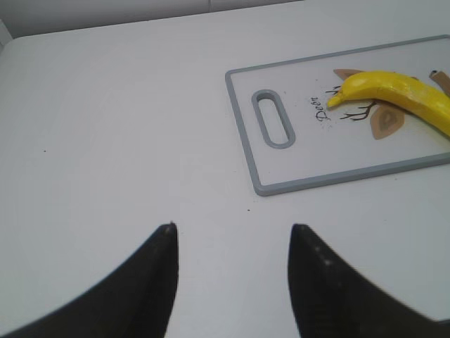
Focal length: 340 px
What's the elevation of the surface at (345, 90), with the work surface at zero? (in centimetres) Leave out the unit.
2.5

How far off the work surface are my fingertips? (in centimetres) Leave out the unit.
21.9

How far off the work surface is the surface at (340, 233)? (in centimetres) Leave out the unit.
0.0

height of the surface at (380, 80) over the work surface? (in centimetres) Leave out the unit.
3.6

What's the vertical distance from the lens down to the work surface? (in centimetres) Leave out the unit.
33.4

